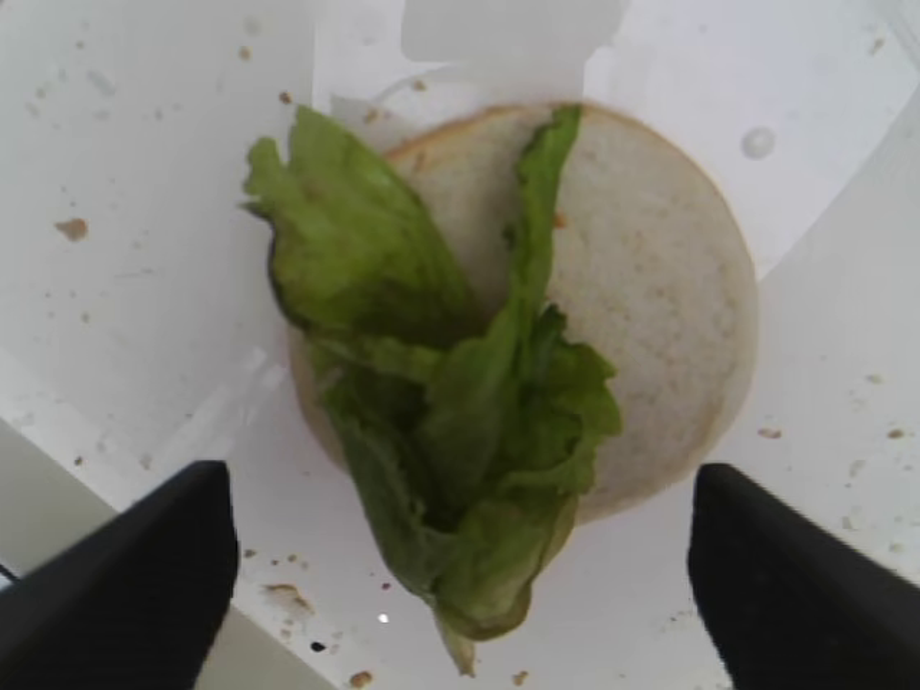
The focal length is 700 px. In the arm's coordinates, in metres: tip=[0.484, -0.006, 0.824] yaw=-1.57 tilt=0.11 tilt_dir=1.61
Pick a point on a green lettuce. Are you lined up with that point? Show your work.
Green lettuce: pixel (433, 390)
Where the gripper would land: (466, 497)
Offset right in the picture ≈ -0.006 m
Offset up in the picture ≈ 0.021 m
Picture right, in the arm's axes = (cos(yaw), sin(yaw)) = (cos(-1.57), sin(-1.57)) = (0.001, -1.000)
Picture up, in the arm's axes = (-sin(yaw), cos(yaw)) = (1.000, 0.001)
Move = offset right * picture right + offset up * picture up = -0.006 * (0.001, -1.000) + 0.021 * (1.000, 0.001) = (0.021, 0.006) m
Target = tip + move = (0.484, -0.006) + (0.021, 0.006) = (0.505, 0.000) m
Length of the move = sqrt(0.021^2 + 0.006^2) = 0.022 m
Lined up (within 0.02 m)? 0.022 >= 0.02, so no
